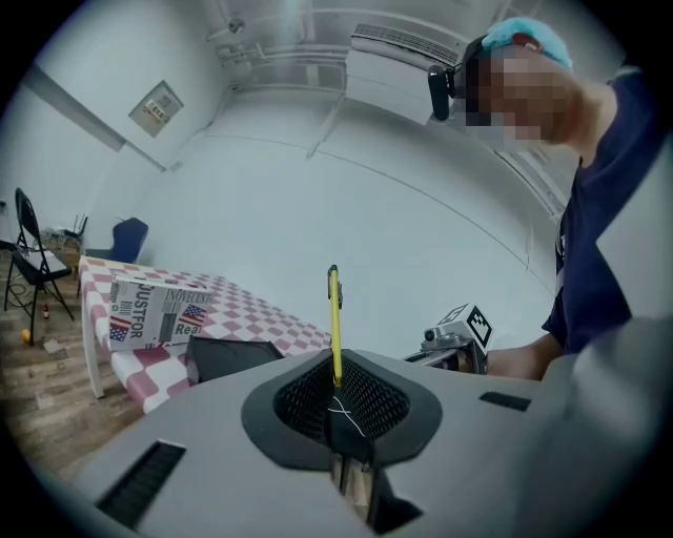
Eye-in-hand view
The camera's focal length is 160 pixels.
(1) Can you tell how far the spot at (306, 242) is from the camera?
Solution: Roughly 1.170 meters.
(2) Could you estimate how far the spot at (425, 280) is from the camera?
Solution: Roughly 1.098 meters.
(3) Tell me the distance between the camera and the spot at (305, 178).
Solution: Roughly 1.238 meters.
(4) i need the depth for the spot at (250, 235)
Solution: Roughly 1.194 meters.
